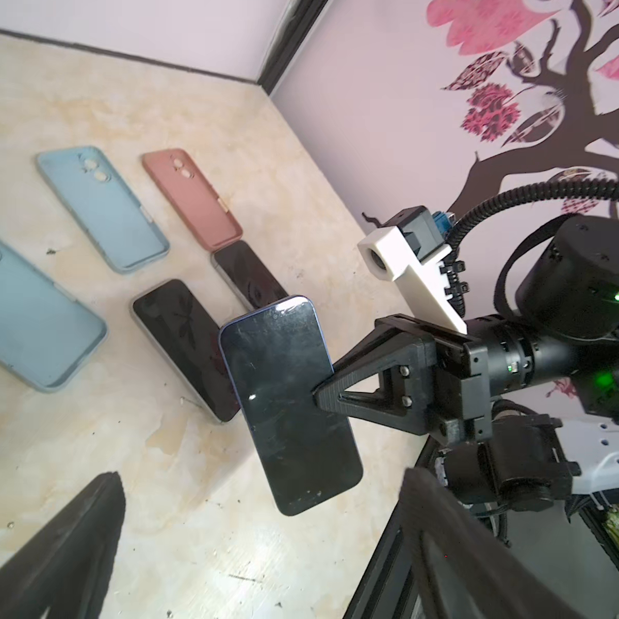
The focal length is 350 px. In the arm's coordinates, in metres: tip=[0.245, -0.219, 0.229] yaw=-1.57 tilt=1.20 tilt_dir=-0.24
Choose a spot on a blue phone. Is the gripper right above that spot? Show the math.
Blue phone: pixel (289, 408)
Where the gripper would land: (93, 551)
Error right in the picture ≈ 0.091 m
Error up in the picture ≈ 0.075 m
Picture right, in the arm's axes = (cos(yaw), sin(yaw)) = (cos(-1.57), sin(-1.57)) = (0.001, -1.000)
Picture up, in the arm's axes = (-sin(yaw), cos(yaw)) = (1.000, 0.001)
Move = error right * picture right + error up * picture up = 0.091 * (0.001, -1.000) + 0.075 * (1.000, 0.001) = (0.075, -0.091) m
New position = tip + move = (0.245, -0.219) + (0.075, -0.091) = (0.320, -0.310) m
Distance to move = sqrt(0.075^2 + (-0.091)^2) = 0.118 m
Lined up (within 0.02 m)? 0.118 >= 0.02, so no
